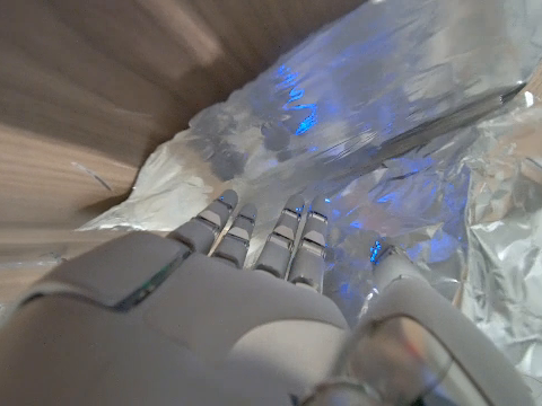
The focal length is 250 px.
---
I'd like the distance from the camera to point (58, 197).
0.159 m
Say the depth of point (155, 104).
0.109 m
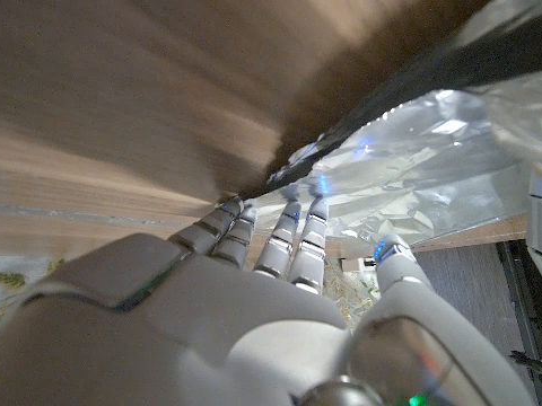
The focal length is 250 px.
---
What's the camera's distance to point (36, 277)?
0.368 m
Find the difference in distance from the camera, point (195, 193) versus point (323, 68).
0.083 m
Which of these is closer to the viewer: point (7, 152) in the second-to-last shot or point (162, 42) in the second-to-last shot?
point (162, 42) in the second-to-last shot
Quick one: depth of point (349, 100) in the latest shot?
0.085 m
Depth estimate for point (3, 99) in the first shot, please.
0.090 m
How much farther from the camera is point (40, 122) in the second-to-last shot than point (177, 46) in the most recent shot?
0.038 m
